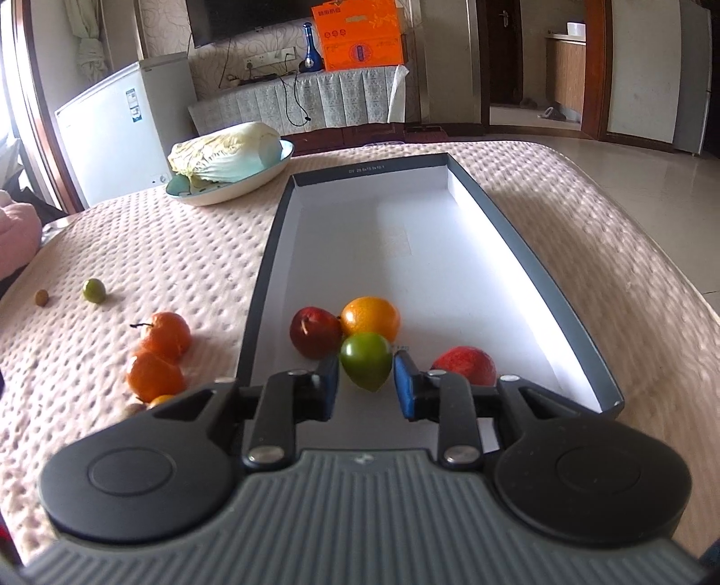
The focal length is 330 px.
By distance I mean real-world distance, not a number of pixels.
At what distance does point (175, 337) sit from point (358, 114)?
162.5cm

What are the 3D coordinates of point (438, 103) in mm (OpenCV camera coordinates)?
(451, -1075, 1845)

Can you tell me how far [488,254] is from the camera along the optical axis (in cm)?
25.6

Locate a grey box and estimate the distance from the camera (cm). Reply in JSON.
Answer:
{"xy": [266, 278], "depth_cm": 21.6}

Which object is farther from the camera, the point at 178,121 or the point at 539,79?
the point at 539,79

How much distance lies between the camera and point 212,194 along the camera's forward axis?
0.375 m

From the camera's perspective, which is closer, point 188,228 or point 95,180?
point 188,228

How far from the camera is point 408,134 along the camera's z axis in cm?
178.5

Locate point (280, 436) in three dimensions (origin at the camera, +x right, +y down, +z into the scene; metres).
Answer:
(-0.018, 0.033, 0.062)

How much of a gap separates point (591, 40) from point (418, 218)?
8.330 feet

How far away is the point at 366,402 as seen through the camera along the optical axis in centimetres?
17.1

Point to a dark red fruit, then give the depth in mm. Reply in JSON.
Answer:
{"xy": [315, 333], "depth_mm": 182}

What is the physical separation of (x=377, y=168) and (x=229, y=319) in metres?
0.212

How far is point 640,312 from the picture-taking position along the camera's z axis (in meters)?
0.185

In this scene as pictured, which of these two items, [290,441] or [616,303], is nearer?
[290,441]

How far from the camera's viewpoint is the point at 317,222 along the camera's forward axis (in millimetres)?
324

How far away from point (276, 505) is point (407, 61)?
1.991 meters

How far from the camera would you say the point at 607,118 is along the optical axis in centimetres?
174.8

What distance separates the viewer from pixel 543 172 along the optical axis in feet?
1.234

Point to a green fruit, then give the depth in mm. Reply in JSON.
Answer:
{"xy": [366, 359], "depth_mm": 140}
